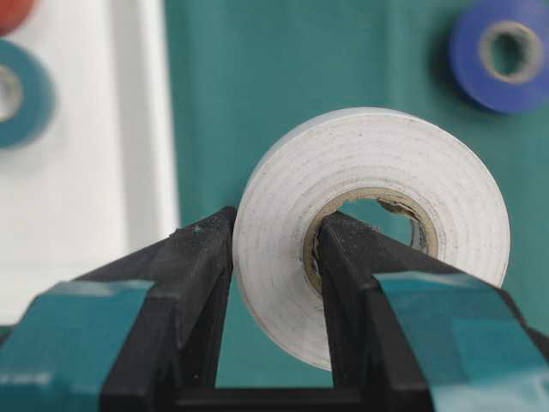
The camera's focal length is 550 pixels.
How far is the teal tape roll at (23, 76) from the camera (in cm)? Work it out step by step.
Real size ~ 5.6 cm
Edges: (27, 52), (27, 141)
Size in pixels = 141 - 52 = 89 px
Distance = focal length * real size / size in pixels = 550 * 5.6 / 89 = 34.6 cm
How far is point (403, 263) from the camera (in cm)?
10.9
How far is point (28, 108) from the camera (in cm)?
34.8
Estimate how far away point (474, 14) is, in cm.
34.9
